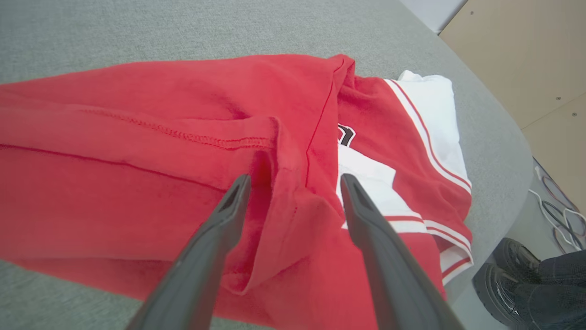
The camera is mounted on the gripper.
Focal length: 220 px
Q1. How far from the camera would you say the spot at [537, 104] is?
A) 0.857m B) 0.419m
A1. A)

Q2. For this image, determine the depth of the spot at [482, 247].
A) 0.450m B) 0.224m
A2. B)

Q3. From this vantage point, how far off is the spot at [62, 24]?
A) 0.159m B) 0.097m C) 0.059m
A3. A)

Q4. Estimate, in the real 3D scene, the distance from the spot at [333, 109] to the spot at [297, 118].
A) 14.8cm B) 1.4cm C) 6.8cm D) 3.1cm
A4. D)

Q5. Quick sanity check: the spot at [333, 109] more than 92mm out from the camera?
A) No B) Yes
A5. B)

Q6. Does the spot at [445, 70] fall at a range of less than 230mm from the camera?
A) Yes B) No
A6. B)

